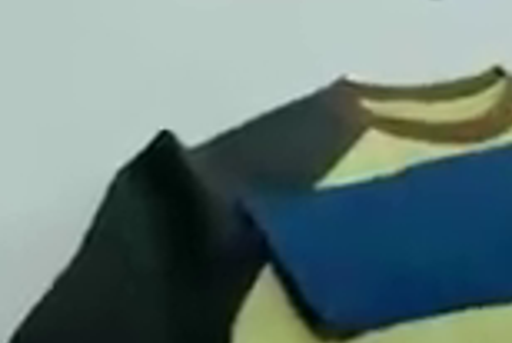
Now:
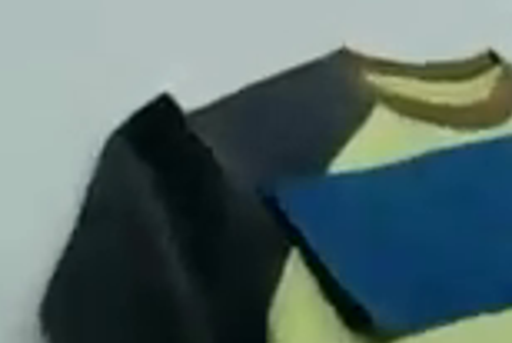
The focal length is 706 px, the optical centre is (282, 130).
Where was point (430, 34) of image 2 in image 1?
out of view
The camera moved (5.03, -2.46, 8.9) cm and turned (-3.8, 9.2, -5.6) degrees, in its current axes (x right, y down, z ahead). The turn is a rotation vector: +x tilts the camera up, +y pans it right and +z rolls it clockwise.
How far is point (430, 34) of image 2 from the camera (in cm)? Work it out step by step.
Match in image 1: out of view, so can't triangulate
Depth: about 48.4 cm
